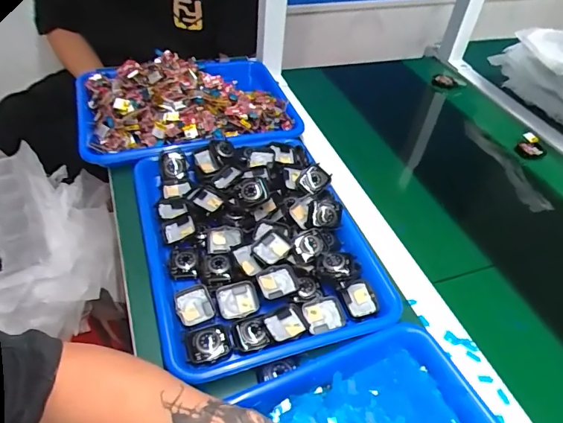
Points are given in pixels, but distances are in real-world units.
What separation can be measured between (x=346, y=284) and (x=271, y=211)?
0.438 ft

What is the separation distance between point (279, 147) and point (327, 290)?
0.239m

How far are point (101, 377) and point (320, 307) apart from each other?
223 millimetres

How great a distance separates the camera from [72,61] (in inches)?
43.17

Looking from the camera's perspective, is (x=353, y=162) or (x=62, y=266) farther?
(x=353, y=162)

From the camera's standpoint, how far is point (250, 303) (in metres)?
0.463

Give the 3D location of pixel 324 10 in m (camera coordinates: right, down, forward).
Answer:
(0.142, -0.669, 1.415)

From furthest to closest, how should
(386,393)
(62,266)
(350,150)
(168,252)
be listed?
(350,150), (62,266), (168,252), (386,393)

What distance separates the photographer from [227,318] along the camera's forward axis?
45.0 cm

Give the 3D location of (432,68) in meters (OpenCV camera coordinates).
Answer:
(0.345, -0.328, 0.975)

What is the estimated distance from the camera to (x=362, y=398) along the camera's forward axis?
398mm

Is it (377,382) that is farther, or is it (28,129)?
(28,129)

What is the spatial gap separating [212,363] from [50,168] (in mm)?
613

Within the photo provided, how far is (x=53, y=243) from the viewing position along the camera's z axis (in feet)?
2.211

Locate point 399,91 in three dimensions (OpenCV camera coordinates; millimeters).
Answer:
(286, -291, 1033)

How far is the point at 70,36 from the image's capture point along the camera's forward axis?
104.7 cm

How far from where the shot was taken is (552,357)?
44.4cm

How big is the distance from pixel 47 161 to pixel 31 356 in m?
0.564

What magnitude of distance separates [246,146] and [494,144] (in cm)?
56.6

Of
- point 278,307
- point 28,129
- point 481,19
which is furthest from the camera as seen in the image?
point 481,19

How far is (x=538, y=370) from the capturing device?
44.5cm

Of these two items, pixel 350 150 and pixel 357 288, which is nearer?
pixel 357 288

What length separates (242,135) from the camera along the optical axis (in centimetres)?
64.4
